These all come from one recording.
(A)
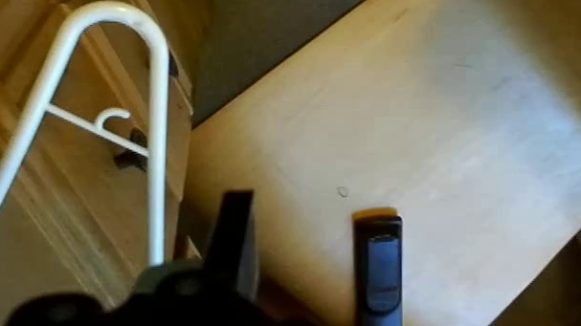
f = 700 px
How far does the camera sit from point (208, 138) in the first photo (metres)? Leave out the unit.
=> 0.701
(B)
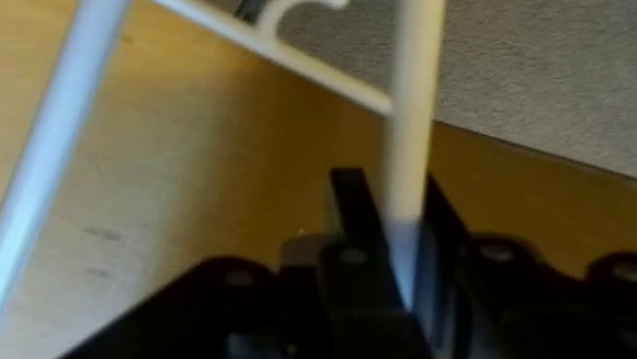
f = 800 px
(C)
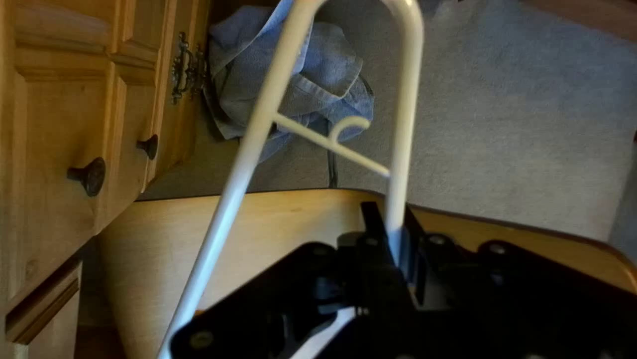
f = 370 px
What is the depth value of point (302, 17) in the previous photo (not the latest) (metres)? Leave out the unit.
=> 0.887
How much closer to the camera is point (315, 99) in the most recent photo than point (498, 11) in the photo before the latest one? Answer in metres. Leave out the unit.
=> 0.170
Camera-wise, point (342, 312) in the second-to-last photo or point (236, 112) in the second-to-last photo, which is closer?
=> point (342, 312) in the second-to-last photo
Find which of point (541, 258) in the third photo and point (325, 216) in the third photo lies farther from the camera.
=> point (325, 216) in the third photo
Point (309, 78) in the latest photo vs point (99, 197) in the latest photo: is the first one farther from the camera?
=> yes
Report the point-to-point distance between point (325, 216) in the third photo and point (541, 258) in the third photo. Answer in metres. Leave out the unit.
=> 0.483
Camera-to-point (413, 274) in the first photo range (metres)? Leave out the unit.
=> 0.810
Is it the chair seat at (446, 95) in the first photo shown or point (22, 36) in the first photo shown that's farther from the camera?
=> chair seat at (446, 95) in the first photo shown
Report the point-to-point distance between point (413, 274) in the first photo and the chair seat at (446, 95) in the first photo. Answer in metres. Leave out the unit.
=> 0.221
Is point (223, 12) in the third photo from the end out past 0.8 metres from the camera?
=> yes
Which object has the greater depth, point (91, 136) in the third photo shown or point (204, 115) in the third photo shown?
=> point (204, 115) in the third photo shown
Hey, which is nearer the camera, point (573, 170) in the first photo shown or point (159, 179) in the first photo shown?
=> point (159, 179) in the first photo shown
